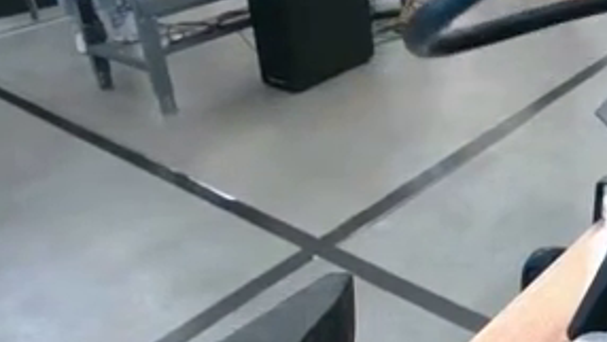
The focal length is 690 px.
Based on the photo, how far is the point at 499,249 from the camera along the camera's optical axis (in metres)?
2.088

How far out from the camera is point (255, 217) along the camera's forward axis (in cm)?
248.0

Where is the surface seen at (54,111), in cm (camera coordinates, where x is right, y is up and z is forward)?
(-116.8, 28.3, 366.9)

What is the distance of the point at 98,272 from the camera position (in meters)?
2.319

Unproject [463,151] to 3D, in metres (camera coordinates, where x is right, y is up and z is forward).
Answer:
(0.638, 0.077, 2.692)

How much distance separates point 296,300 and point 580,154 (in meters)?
2.668

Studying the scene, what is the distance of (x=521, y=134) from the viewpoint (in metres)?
2.757

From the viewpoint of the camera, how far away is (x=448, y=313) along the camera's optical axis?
1.862 m

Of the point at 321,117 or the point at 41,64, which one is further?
the point at 41,64

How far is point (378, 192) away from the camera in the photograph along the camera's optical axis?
8.268 feet

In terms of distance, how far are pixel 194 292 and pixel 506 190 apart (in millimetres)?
1107

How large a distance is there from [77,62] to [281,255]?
2.555 meters

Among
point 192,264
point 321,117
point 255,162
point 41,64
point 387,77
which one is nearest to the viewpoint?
point 192,264

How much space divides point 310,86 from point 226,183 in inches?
38.84

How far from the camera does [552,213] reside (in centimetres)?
221.0

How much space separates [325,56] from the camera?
11.630ft

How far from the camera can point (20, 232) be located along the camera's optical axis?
8.580 feet

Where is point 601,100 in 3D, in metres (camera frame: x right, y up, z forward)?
(1.348, 0.325, 2.944)

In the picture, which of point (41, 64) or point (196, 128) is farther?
point (41, 64)

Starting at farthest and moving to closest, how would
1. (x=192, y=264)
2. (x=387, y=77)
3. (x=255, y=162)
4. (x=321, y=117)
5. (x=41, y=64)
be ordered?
(x=41, y=64) > (x=387, y=77) > (x=321, y=117) > (x=255, y=162) > (x=192, y=264)

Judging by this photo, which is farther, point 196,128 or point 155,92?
point 155,92

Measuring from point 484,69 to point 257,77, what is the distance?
1.187 m

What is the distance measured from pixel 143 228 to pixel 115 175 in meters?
0.485
